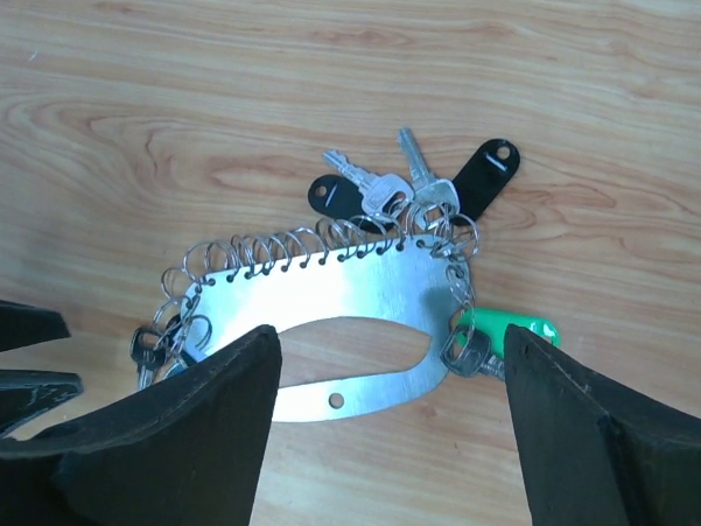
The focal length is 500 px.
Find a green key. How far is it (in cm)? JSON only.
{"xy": [491, 320], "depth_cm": 24.0}
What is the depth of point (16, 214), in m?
0.290
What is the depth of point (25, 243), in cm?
28.8
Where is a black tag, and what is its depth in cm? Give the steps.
Pixel: (489, 169)
Edge pixels: (461, 205), (510, 143)
Span in the image = √((510 − 461)² + (205 − 143)²) = 79 px
Real span ≈ 3.9 cm
Distance = focal length × real span ÷ span in the image = 500 × 3.9 ÷ 79 = 24.7 cm
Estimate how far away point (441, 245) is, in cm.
24.5
